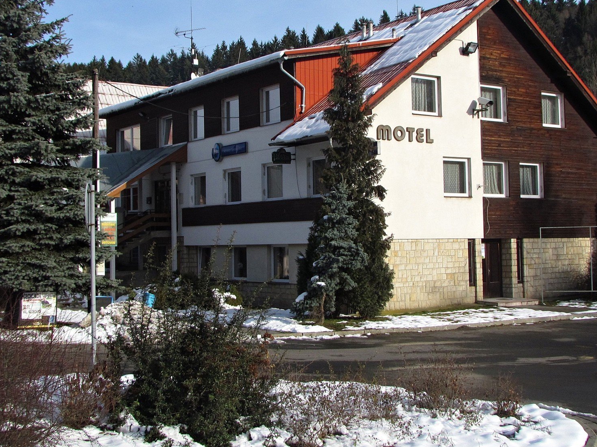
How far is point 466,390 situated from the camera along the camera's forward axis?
9.48 m

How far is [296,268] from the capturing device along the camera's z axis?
25.0 metres

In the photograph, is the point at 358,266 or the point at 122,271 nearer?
the point at 358,266

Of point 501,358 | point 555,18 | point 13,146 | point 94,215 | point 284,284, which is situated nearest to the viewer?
point 94,215

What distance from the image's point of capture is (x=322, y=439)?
6890 millimetres

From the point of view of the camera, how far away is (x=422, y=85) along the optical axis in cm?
2475

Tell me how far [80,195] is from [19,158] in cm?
188

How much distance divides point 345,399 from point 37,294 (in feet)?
36.3

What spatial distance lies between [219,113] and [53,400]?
2310 cm

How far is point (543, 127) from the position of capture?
28.0 metres

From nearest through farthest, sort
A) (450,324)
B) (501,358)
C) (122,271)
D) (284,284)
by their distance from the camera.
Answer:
(501,358)
(450,324)
(284,284)
(122,271)

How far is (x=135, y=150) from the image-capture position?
33361mm

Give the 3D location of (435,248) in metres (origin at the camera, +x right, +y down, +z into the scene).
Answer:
(4.76, 0.87, 24.28)

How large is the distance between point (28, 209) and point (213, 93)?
13.2 metres

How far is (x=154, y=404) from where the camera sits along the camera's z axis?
6663mm

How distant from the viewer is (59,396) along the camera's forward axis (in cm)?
650

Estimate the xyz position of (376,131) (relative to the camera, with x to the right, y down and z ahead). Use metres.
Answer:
(2.57, -3.05, 22.99)

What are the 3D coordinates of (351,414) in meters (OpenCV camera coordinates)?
(0.57, 2.06, 7.53)

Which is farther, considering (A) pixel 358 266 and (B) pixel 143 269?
(B) pixel 143 269

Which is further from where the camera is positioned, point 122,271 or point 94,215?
point 122,271

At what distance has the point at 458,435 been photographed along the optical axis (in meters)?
7.42

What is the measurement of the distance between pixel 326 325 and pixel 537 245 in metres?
11.4

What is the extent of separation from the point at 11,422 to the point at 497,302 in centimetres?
2189
